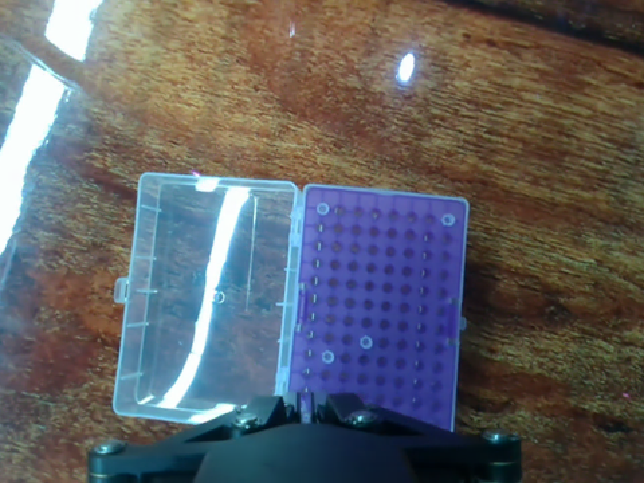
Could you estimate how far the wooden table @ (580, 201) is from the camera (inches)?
13.7
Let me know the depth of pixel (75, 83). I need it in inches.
13.5
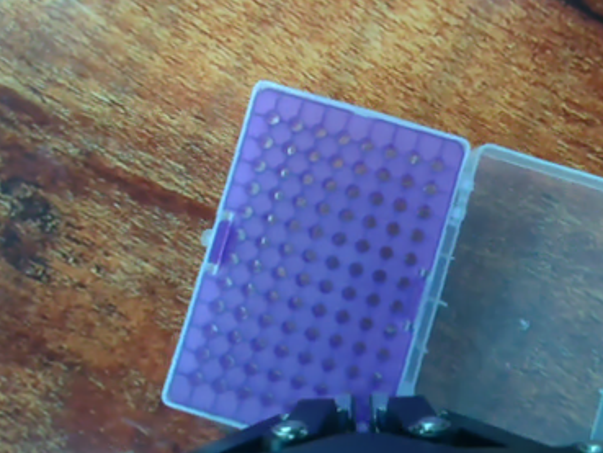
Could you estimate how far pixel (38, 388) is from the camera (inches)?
13.0
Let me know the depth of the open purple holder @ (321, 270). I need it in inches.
10.6
